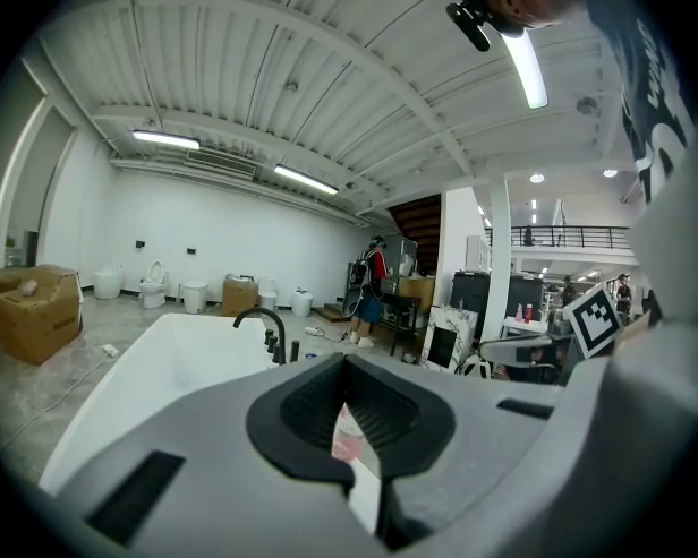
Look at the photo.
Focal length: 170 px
Which one's further back, the spot at x=227, y=214 or the spot at x=300, y=246?
The spot at x=300, y=246 is the farther one.
Which is the more distant of the spot at x=280, y=146 and the spot at x=390, y=220?
I'd go with the spot at x=390, y=220.
the camera and the spot at x=385, y=308 more than 510 cm apart? (Y/N)
N.
What's the distance to the spot at x=447, y=262 from the camera position (centimeters)?
Roughly 250 cm from the viewpoint.
